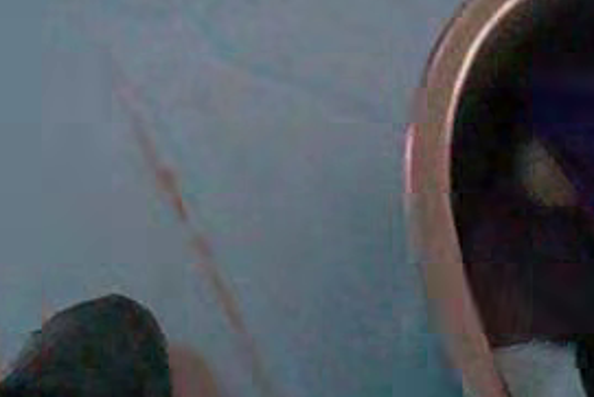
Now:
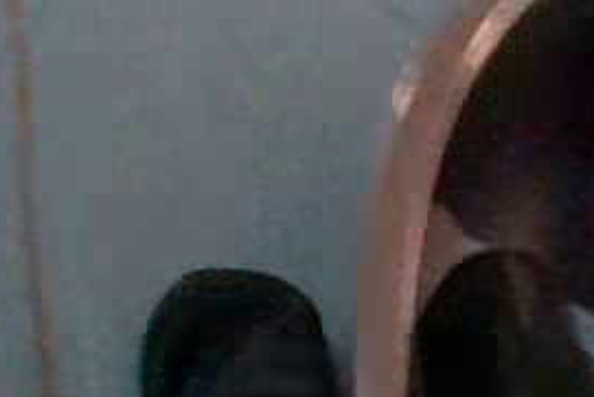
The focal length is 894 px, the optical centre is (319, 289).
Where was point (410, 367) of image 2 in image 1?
moved
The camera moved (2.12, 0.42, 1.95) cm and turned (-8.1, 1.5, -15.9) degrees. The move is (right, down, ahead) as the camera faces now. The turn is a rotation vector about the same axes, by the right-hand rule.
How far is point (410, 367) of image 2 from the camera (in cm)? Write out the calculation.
Same point in image 1: it moved, so can't triangulate
Depth ≈ 8.1 cm
